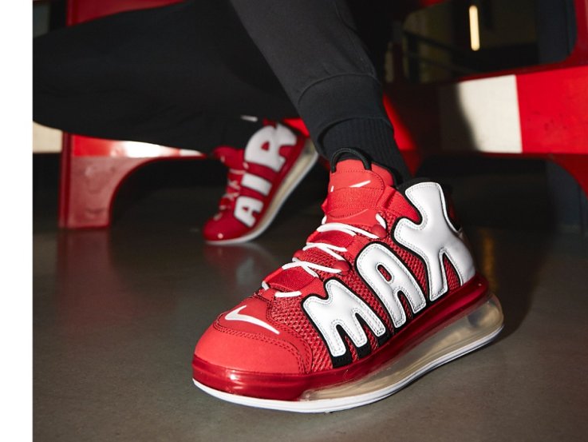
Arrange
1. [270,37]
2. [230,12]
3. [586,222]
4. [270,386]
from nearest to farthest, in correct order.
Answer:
1. [270,386]
2. [270,37]
3. [230,12]
4. [586,222]

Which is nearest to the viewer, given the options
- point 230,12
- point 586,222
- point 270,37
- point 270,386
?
point 270,386

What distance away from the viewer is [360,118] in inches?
26.3

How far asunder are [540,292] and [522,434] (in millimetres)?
494

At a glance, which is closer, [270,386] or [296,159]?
[270,386]

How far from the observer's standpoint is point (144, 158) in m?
1.78

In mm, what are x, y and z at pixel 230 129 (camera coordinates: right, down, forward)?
(-153, -219, 1530)

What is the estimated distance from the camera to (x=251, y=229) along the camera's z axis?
151 cm

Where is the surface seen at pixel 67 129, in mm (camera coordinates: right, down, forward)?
(-544, -219, 1557)

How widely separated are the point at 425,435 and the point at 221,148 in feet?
3.78

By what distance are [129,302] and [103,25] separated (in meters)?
0.70

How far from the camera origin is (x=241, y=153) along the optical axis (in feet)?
4.99

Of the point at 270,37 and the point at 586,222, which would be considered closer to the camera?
the point at 270,37

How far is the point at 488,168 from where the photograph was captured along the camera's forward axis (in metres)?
4.83

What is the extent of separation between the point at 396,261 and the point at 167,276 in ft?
2.03

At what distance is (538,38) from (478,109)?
13.7 inches

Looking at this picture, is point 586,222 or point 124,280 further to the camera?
point 586,222

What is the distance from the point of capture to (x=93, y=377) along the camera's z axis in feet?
2.13

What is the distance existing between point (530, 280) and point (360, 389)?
1.88ft

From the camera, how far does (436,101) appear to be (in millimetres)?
1435

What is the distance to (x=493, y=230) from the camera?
1559 mm

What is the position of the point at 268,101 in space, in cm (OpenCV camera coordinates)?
(-5, -26, 138)

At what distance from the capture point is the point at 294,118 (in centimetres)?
160
